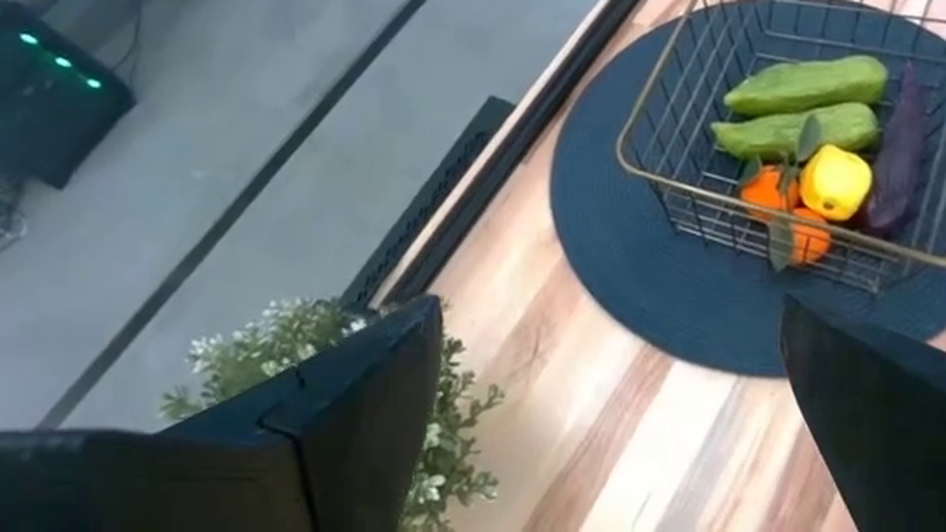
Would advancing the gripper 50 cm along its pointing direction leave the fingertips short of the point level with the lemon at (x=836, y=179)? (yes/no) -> no
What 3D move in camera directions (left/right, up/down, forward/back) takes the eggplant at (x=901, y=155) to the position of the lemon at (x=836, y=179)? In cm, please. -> left by 5.9 cm / down by 2.0 cm / back by 1.7 cm
